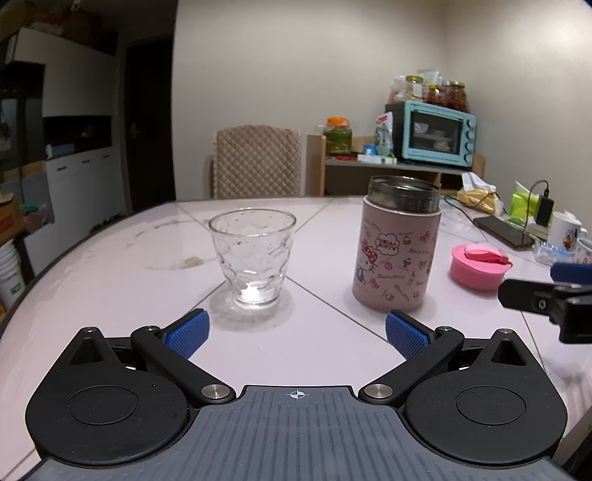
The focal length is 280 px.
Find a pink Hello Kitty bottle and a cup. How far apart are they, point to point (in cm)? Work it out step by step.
Pink Hello Kitty bottle: pixel (402, 212), depth ≈ 24.0 cm
Cup: pixel (254, 241), depth ≈ 23.8 cm
Gap across the image ≈ 13.4 cm
Depth gap = 24.0 - 23.8 = 0.2 cm
Distance = √(gap across the image² + depth gap²) = √(13.4² + 0.2²) = 13.4 cm
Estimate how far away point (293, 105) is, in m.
1.316
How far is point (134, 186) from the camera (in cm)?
268.2
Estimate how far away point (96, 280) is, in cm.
31.1
